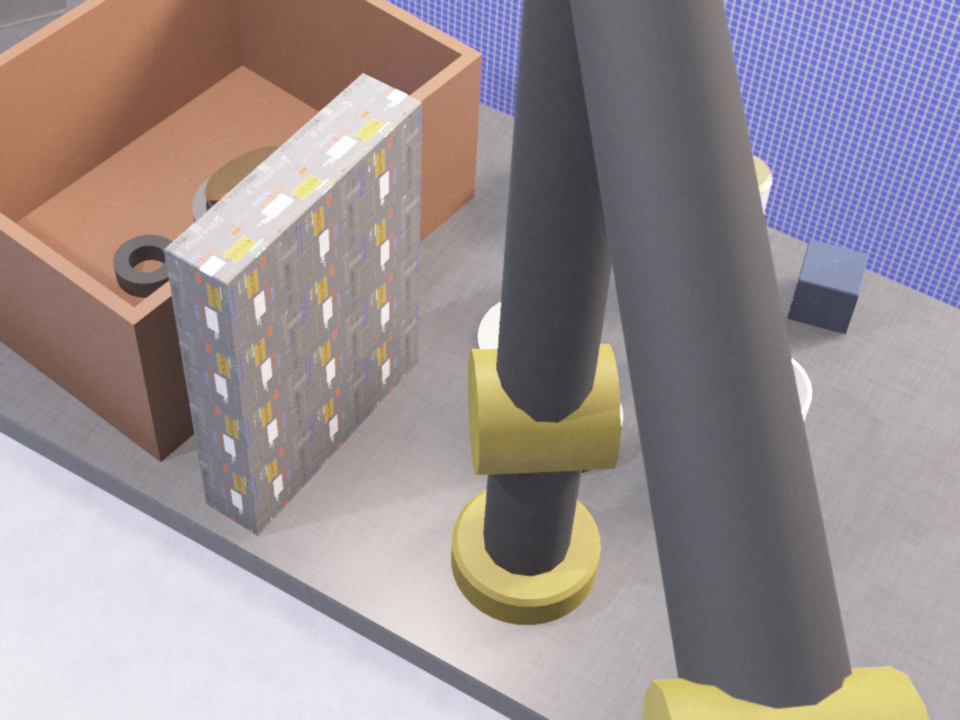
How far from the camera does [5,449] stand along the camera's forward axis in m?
2.373

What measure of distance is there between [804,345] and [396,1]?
89.7 cm

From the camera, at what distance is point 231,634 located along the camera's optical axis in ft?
7.189

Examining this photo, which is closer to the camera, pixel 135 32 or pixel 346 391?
pixel 346 391

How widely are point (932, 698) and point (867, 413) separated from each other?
0.263m

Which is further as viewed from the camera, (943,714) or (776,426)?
(943,714)

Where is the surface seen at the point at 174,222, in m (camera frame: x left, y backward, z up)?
(0.277, -1.431, 0.125)

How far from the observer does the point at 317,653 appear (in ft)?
7.146

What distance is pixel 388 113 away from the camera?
1.107 m

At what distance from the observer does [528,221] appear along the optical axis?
0.899 metres

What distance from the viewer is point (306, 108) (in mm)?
1535

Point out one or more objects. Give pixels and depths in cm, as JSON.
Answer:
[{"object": "box", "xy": [301, 300], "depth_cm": 110.0}]

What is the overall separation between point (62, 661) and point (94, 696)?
0.073 metres

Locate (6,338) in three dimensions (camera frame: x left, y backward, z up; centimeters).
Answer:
(39.7, -132.5, 1.8)

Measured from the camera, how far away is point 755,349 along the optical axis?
24.23 inches

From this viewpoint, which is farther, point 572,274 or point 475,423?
point 475,423

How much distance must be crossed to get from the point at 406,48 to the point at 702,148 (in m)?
0.784

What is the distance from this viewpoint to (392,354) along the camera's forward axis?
4.221 feet
